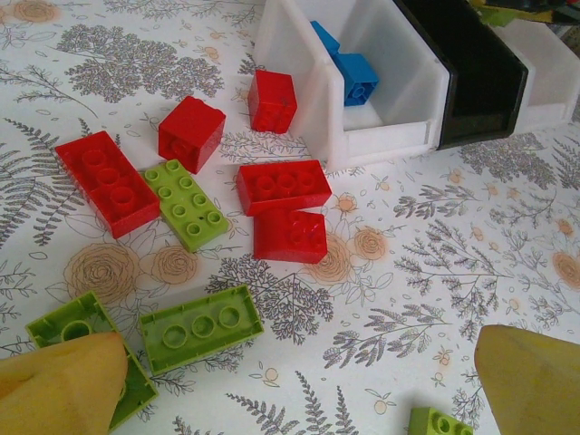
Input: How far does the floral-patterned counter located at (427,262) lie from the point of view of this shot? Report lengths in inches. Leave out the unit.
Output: 11.4
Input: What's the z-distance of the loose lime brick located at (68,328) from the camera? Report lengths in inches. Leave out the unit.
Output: 6.7
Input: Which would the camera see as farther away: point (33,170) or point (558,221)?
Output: point (558,221)
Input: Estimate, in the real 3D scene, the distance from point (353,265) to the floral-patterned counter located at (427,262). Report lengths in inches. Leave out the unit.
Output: 2.7
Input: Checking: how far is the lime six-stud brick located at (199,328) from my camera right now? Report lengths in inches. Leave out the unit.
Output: 7.9
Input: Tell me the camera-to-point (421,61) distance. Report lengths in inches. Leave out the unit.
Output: 12.0
